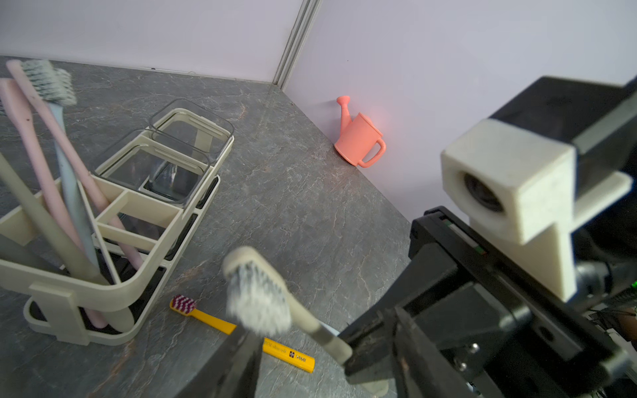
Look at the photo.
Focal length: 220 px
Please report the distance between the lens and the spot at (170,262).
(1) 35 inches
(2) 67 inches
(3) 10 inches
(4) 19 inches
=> (3) 10 inches
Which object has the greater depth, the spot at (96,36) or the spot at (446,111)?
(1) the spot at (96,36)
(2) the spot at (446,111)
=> (2) the spot at (446,111)
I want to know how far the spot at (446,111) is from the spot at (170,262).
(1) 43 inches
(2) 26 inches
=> (2) 26 inches
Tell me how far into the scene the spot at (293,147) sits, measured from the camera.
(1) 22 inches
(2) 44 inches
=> (1) 22 inches
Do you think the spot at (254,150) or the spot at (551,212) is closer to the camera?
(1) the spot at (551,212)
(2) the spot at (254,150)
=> (1) the spot at (551,212)
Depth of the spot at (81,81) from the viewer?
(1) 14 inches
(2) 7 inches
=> (1) 14 inches
